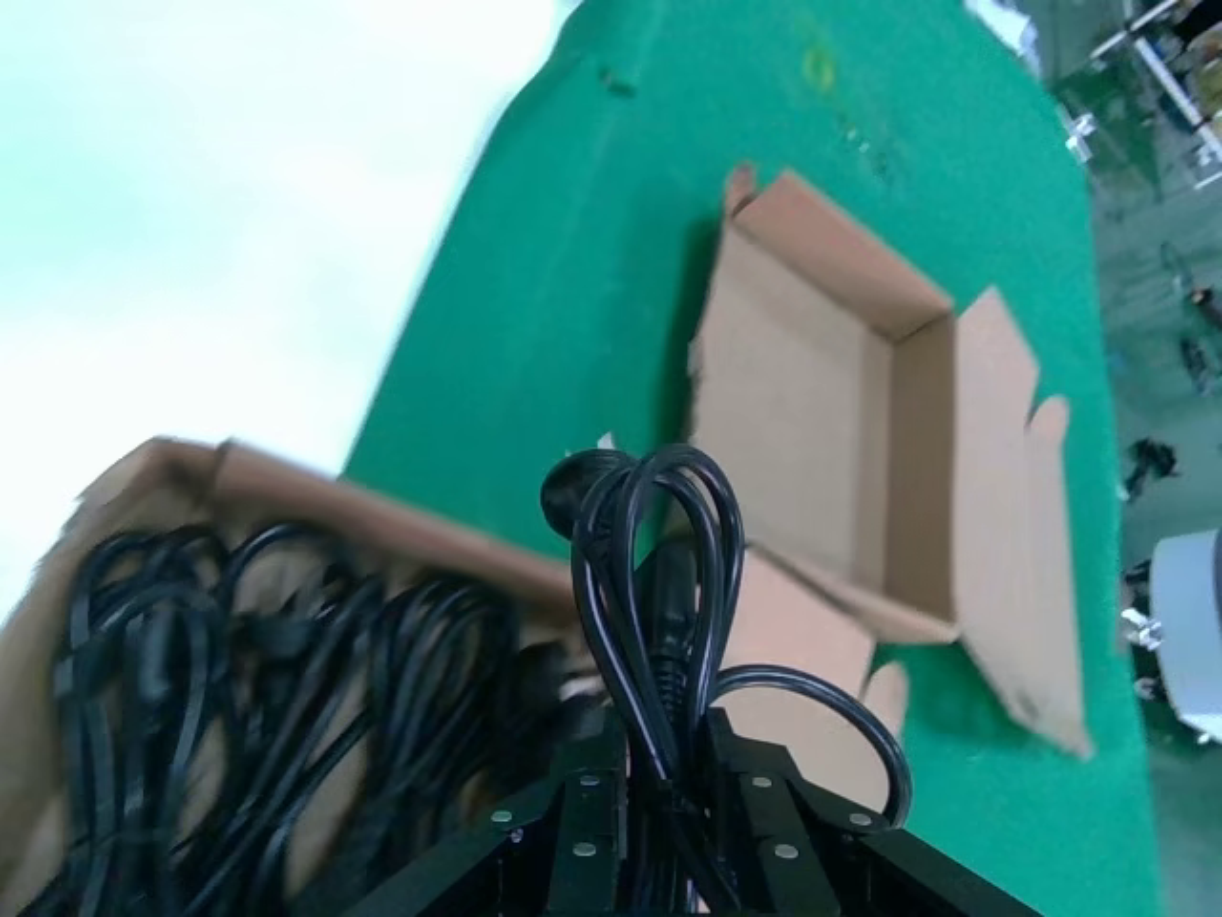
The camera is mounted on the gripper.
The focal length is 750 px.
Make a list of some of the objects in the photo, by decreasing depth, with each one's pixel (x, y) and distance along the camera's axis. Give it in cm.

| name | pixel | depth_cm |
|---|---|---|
| open cardboard box | [888, 451] | 53.5 |
| open cardboard box | [163, 484] | 27.3 |

